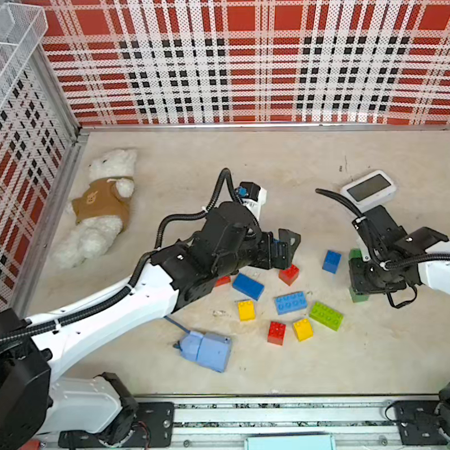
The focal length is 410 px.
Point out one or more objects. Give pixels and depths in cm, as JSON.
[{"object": "yellow small lego brick", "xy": [302, 328], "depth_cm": 84.8}, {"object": "white teddy bear brown shirt", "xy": [100, 214], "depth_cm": 94.8}, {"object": "yellow square lego brick", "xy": [246, 310], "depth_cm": 86.7}, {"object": "red square lego brick", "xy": [277, 332], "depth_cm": 81.9}]
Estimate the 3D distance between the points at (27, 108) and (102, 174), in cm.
26.3
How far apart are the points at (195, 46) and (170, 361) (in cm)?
74.5
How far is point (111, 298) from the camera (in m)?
0.501
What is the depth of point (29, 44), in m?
0.858
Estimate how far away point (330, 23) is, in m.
1.032
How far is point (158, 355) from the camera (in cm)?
83.6
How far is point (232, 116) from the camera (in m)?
1.281
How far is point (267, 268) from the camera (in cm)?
70.1
